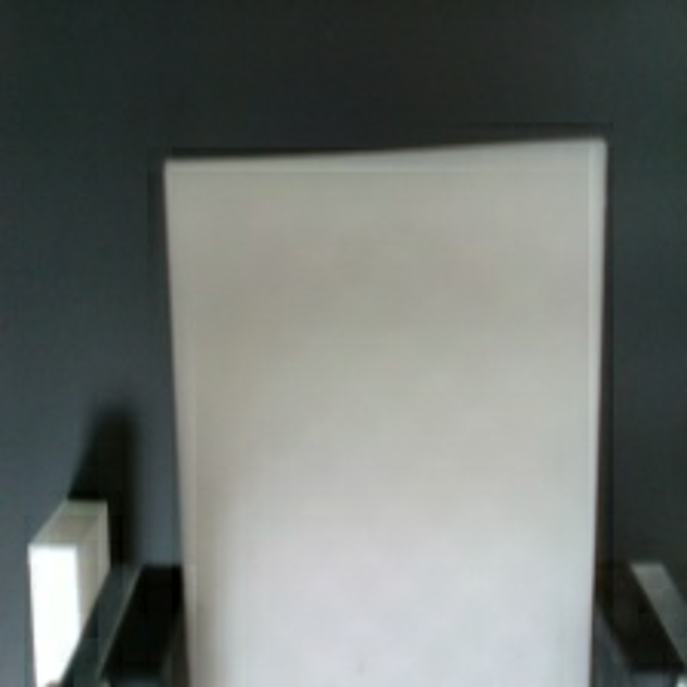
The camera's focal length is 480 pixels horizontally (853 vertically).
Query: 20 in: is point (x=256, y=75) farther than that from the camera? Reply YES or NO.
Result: NO.
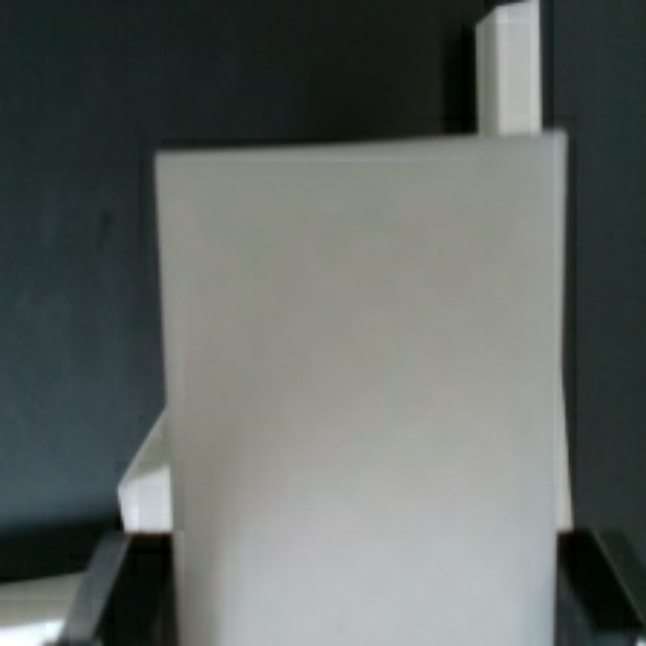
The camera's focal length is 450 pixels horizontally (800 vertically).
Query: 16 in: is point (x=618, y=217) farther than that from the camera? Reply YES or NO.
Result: NO.
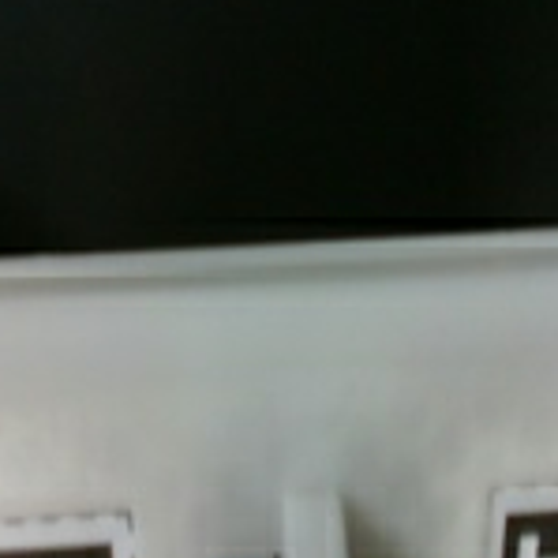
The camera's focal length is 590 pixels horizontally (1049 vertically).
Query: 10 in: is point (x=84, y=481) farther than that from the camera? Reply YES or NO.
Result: NO.
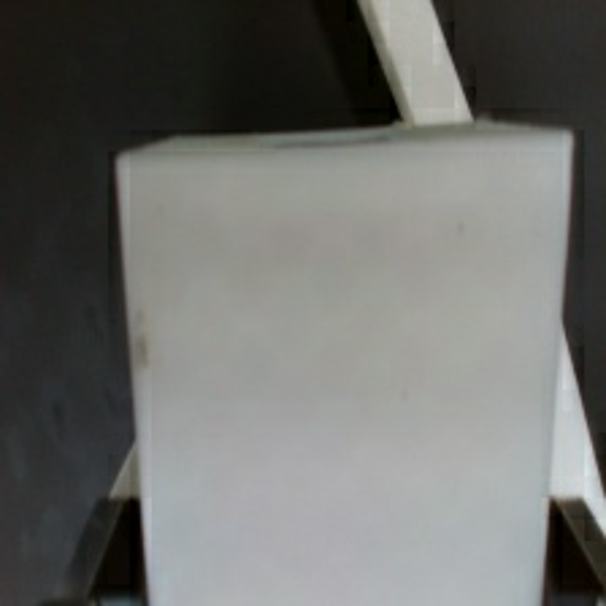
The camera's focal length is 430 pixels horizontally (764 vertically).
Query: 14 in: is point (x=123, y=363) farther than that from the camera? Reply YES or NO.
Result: NO.
